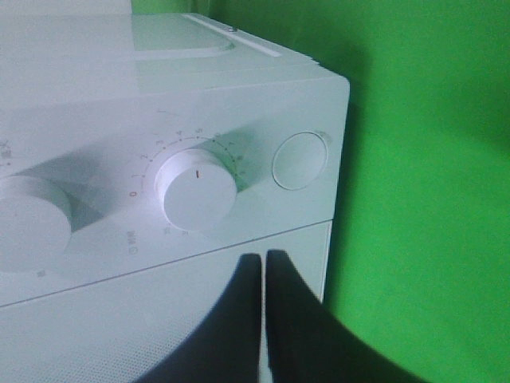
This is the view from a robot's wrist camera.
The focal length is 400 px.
How wide is the round button from the gripper's point of view? Answer in inches. 1.3 inches
How far is the microwave from where the picture was taken? Answer in inches. 8.1 inches
